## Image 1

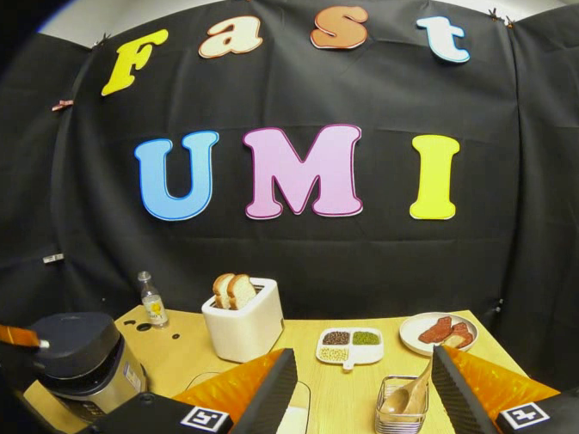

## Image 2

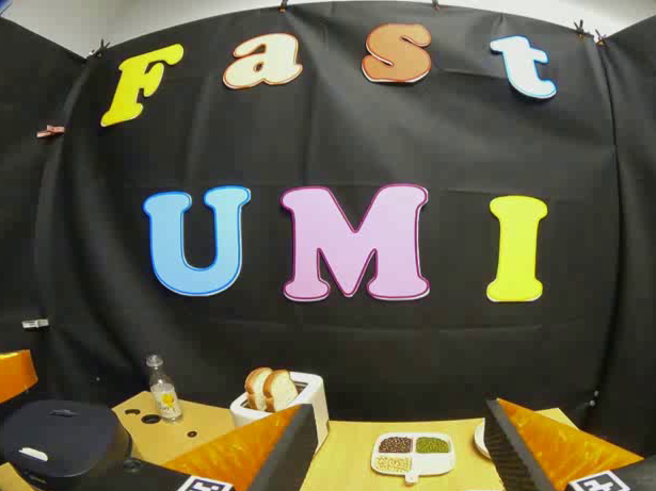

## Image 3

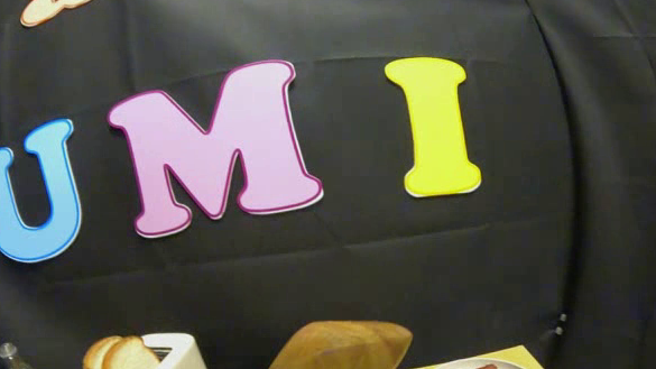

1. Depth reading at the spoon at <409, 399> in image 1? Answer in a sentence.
The photo places the spoon at <409, 399> in image 1 at a depth of 11.4 inches.
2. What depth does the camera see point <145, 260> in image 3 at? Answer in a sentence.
The distance between the lens and point <145, 260> in image 3 is 23.7 inches.
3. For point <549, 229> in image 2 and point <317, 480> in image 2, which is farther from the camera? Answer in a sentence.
Measured from the camera, the farther of point <549, 229> in image 2 and point <317, 480> in image 2 is point <549, 229> in image 2.
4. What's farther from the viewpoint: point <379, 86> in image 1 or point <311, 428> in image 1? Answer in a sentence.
For point <379, 86> in image 1 versus point <311, 428> in image 1, the deeper object is point <379, 86> in image 1.
